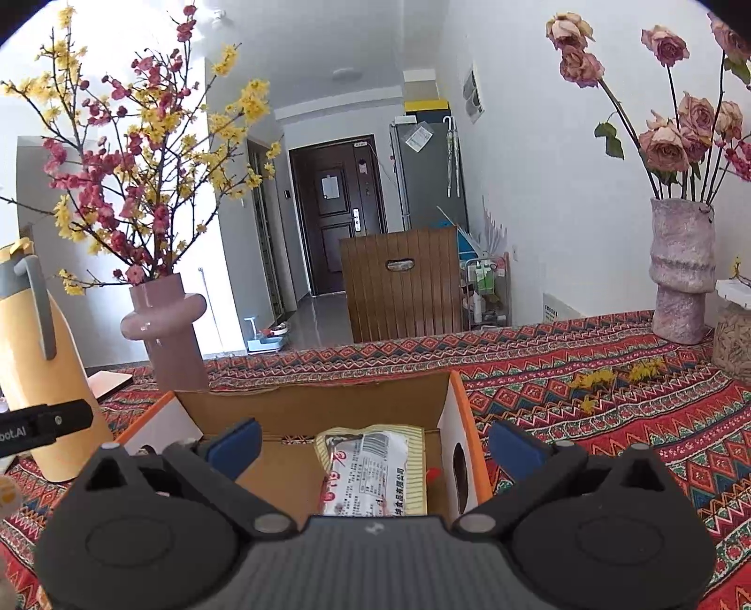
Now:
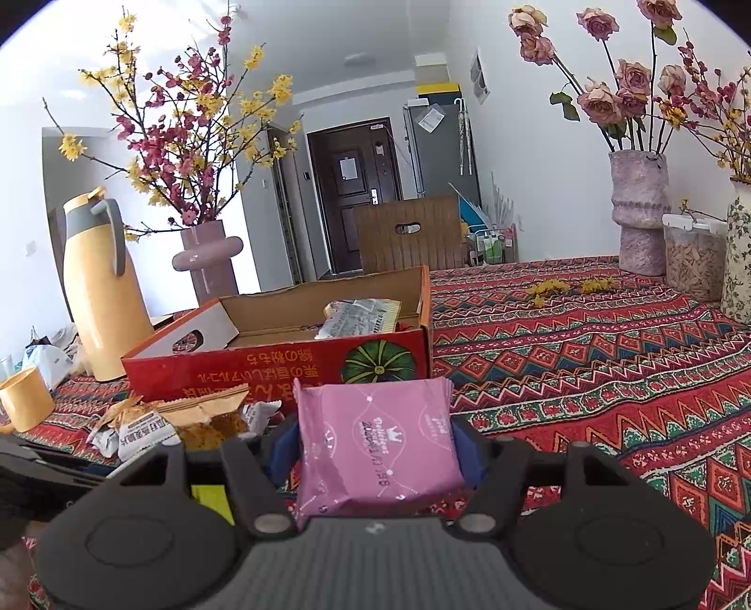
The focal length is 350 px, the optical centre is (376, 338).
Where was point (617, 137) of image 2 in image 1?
[666, 182]
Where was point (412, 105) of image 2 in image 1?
[399, 123]
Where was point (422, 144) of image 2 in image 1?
[408, 164]
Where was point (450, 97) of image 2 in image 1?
[439, 115]
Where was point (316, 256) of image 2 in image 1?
[296, 278]
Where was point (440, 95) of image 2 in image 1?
[428, 112]
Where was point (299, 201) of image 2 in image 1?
[279, 220]
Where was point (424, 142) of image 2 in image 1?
[411, 162]
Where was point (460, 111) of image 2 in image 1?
[449, 130]
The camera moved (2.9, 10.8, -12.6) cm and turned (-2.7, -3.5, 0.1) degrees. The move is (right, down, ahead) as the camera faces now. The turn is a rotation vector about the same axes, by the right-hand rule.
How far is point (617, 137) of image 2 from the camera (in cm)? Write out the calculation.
In image 1: (666, 182)
Lens distortion: too large to triangulate
Depth ≈ 43.2 cm
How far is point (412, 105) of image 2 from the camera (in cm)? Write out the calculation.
In image 1: (399, 123)
Lens distortion: too large to triangulate
Depth ≈ 257.8 cm
